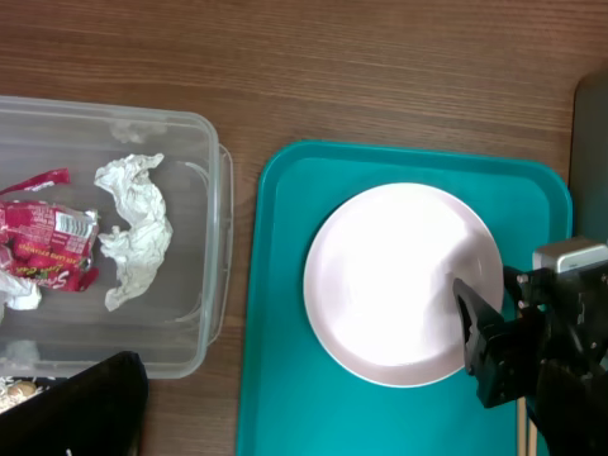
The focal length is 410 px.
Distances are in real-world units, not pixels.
The distance from point (247, 271) to point (98, 236) is 128 mm.
Point (450, 89) appears at a camera distance of 399 mm.
The estimated distance from point (450, 89) to point (166, 61) is 277 mm.
Straight-line distance, point (555, 112) to point (419, 398): 318 mm.
The camera is separated from point (166, 61) by 404 mm.
In camera coordinates, point (98, 236) has a depth of 356 mm.
